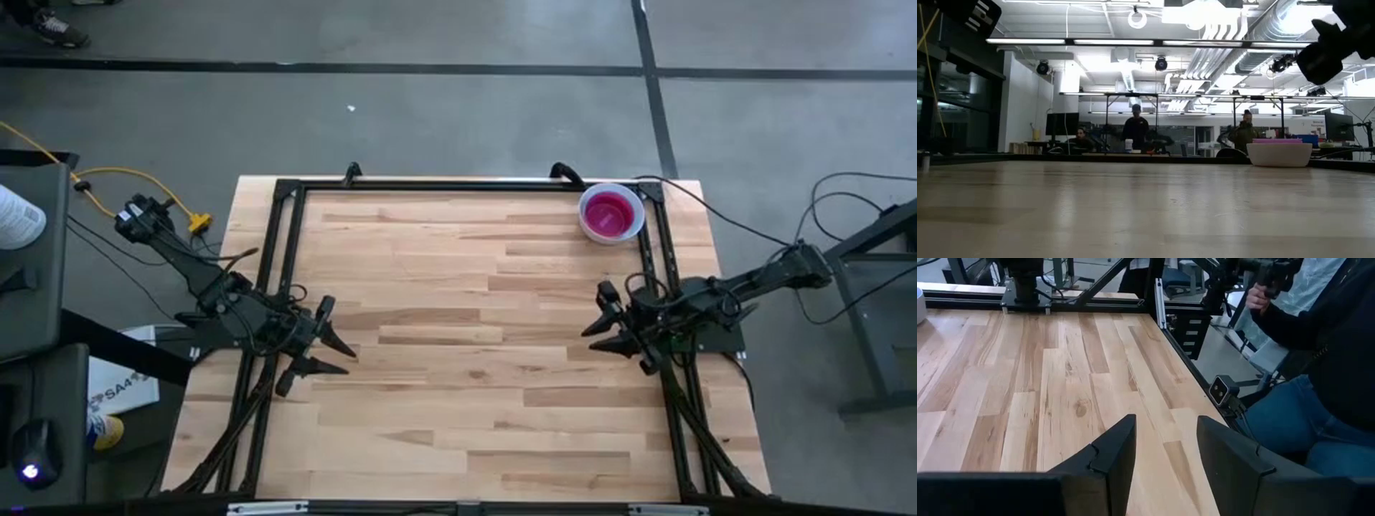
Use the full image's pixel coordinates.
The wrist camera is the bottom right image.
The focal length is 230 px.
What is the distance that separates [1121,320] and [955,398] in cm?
47.4

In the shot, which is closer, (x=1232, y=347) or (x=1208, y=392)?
(x=1208, y=392)

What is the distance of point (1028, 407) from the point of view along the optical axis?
0.39 metres

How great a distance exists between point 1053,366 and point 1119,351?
16.2 cm

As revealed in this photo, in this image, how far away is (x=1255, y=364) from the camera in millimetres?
927

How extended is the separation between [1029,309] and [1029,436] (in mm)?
445

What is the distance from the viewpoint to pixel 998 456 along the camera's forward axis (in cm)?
31.2

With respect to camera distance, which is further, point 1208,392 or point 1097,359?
point 1097,359

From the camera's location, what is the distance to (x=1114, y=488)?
0.07 meters

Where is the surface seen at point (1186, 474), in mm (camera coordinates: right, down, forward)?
(56, 124, 336)

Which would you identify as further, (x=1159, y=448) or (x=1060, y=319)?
(x=1060, y=319)

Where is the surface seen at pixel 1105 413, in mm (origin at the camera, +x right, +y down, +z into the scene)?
(-73, 41, 403)

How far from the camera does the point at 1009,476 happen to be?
3.5 centimetres

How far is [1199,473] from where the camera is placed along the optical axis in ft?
1.12

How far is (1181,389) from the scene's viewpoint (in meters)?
0.49

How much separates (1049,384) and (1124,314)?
1.346ft

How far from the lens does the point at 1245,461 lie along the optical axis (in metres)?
0.07
